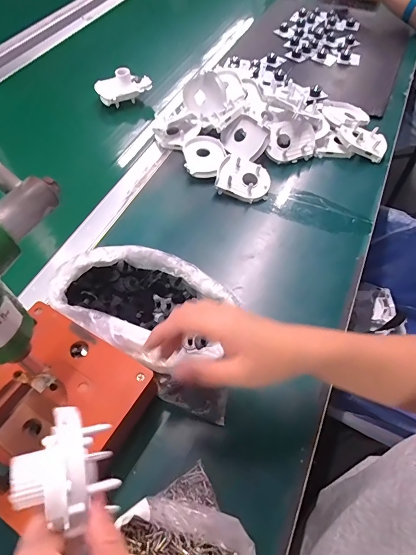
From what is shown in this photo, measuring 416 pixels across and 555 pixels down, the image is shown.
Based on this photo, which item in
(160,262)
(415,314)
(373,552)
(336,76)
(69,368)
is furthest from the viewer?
(415,314)

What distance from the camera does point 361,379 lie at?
325 mm

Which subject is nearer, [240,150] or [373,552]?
[373,552]

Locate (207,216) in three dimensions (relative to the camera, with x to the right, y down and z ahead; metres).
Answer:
(0.000, -0.094, 0.553)

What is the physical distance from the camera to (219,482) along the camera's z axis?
35.2cm

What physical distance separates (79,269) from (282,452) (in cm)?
29.5

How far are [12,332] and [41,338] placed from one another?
13.7 centimetres

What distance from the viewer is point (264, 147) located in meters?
0.593

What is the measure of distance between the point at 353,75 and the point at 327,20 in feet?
0.750

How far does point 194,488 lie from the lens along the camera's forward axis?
326mm

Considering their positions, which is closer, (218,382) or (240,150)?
(218,382)

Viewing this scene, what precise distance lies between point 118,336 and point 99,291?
0.092 m

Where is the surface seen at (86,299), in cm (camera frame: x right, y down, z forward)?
(-14.4, 2.6, 43.0)

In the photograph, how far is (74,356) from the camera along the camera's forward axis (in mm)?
349

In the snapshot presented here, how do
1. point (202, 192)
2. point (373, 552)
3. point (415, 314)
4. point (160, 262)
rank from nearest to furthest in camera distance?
1. point (373, 552)
2. point (160, 262)
3. point (202, 192)
4. point (415, 314)

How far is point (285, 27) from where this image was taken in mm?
836

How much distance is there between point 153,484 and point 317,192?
1.490 ft

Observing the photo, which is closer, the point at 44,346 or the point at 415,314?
the point at 44,346

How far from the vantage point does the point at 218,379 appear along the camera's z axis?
28.3 cm

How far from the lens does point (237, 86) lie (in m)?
0.656

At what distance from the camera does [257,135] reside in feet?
1.947

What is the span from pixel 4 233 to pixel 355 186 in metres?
0.511

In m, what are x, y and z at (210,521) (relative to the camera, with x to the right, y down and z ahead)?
(0.002, 0.193, 0.287)
